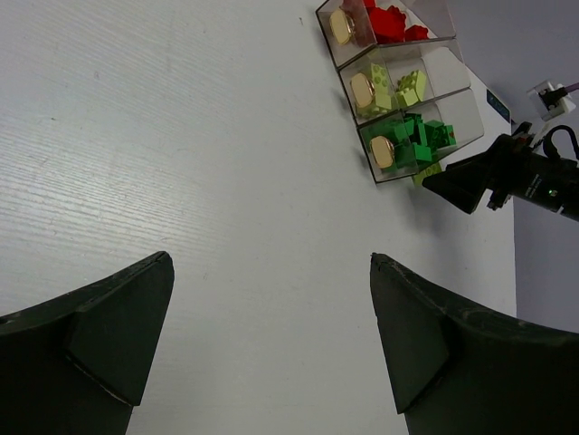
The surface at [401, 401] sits 11.0 cm from the camera.
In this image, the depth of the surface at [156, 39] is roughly 32.2 cm.
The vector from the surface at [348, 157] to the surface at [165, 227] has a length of 25.2 cm.
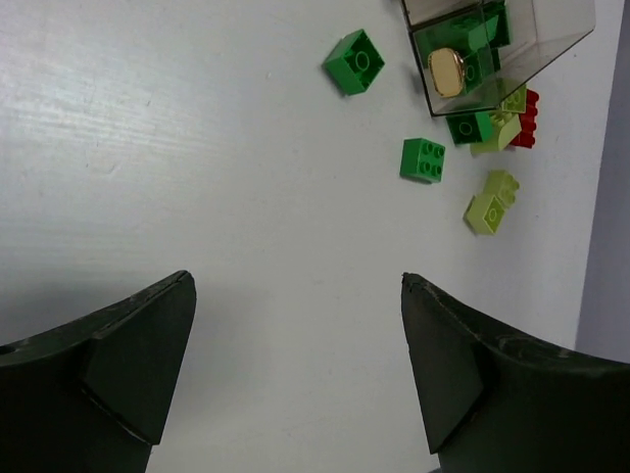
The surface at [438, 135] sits 38.5 cm from the camera.
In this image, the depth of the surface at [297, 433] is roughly 31.8 cm.
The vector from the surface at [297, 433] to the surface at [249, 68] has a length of 27.5 cm.
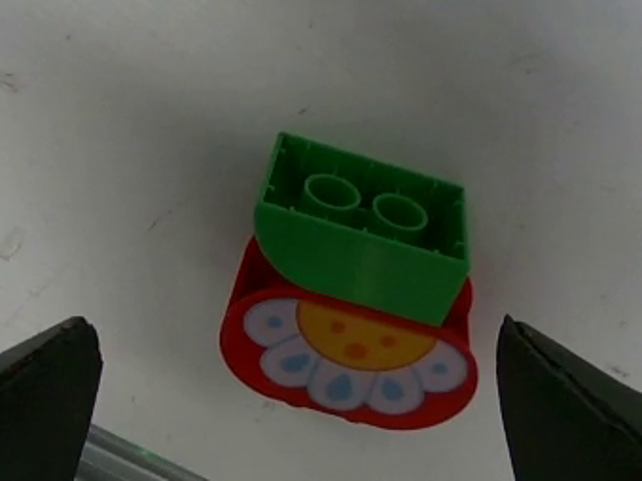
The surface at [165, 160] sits 18.6 cm from the camera.
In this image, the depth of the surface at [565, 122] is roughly 16.8 cm.
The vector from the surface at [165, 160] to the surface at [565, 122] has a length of 9.6 cm.
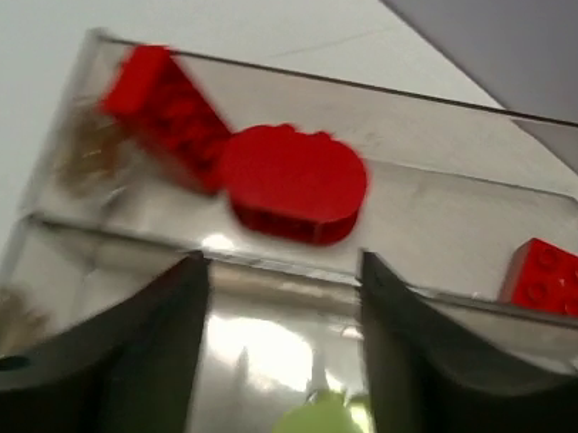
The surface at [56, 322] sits 22.7 cm from the camera.
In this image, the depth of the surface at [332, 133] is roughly 25.7 cm.
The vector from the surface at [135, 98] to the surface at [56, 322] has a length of 9.6 cm.
